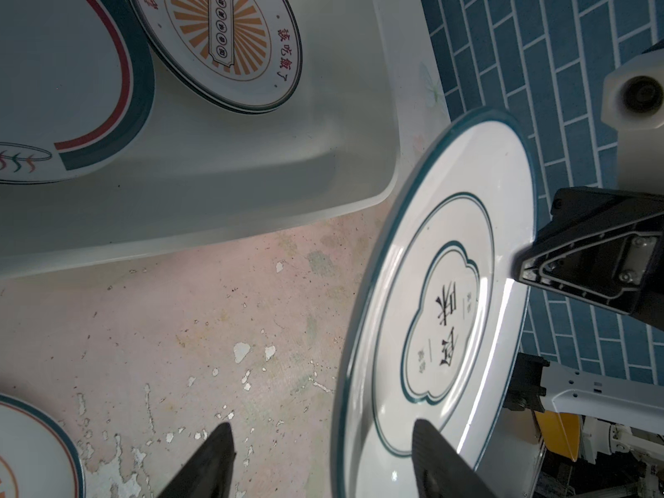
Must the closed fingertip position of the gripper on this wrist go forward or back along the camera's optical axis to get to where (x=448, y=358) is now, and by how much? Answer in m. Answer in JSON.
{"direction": "forward", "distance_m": 0.065}

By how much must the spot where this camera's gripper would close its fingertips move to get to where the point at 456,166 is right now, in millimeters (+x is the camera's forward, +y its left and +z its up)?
(24, -53, 88)

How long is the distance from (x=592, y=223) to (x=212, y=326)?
0.309 meters

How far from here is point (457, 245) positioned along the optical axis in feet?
0.457

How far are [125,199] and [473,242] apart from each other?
0.896 feet

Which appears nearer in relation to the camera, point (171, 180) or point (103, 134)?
point (103, 134)

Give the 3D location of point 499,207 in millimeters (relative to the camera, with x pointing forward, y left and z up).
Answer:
(157, -91, 20)

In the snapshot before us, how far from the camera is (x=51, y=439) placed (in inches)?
7.55

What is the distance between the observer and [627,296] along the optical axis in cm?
16.9

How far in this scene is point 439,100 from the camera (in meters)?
0.634

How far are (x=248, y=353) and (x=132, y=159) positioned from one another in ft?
0.678

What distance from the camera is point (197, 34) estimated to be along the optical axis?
0.290 metres

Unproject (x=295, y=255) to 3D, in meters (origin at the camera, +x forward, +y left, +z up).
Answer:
(0.351, 0.047, -0.010)

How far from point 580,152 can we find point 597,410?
0.448m

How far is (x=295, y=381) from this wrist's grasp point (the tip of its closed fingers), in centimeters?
26.2

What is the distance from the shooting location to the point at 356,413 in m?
0.081

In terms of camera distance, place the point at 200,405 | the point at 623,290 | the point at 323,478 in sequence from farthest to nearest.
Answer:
the point at 323,478 > the point at 200,405 > the point at 623,290

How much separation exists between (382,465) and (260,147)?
1.030 ft

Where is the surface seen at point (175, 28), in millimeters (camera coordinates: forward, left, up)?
(278, 151, 196)

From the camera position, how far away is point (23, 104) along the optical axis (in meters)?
0.196

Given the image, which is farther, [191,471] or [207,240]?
[207,240]

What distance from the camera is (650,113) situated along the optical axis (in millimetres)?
159

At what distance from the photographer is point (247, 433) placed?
285 mm

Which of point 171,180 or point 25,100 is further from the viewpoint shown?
point 171,180

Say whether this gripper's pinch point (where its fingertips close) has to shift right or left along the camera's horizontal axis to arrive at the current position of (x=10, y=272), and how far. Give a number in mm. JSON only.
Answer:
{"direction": "left", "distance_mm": 157}

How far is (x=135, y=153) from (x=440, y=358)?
290 millimetres

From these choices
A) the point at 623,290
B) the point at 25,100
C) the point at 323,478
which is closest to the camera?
the point at 623,290
